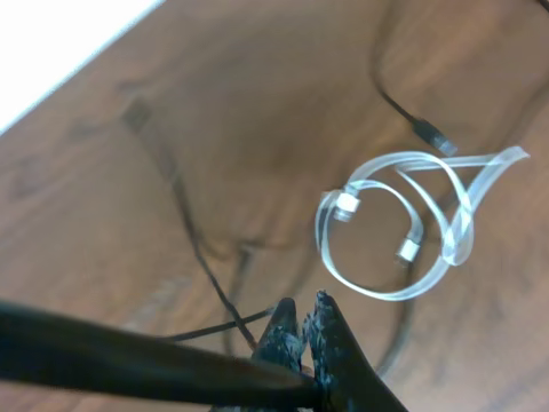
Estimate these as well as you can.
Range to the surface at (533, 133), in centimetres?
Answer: 33.4 cm
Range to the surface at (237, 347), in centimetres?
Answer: 34.3 cm
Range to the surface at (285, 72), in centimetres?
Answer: 41.5 cm
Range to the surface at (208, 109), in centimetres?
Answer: 42.4 cm
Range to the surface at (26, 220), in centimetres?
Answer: 43.5 cm
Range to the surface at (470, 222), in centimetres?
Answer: 32.6 cm
